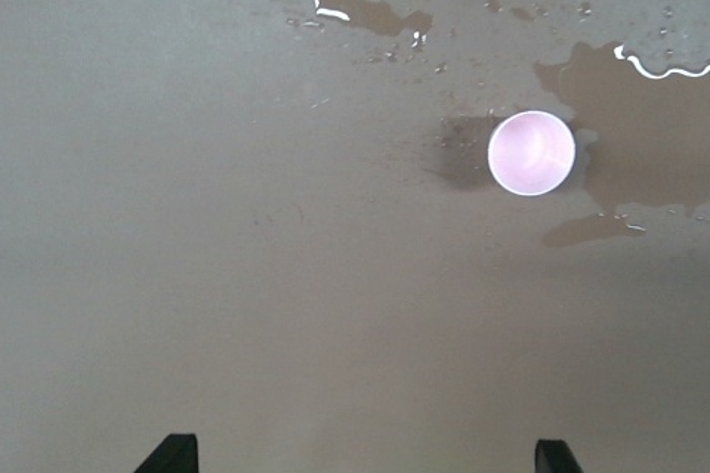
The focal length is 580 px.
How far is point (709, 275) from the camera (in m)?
0.635
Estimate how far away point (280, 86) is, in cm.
58.7
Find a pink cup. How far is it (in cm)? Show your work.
Pixel: (533, 151)
Edges: (488, 153), (574, 153)
Size in pixels = 574 − 488 = 86 px
Physical size ≈ 7.8 cm
Depth = focal length × physical size / size in pixels = 580 × 7.8 / 86 = 52.6 cm
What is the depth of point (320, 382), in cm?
68.6
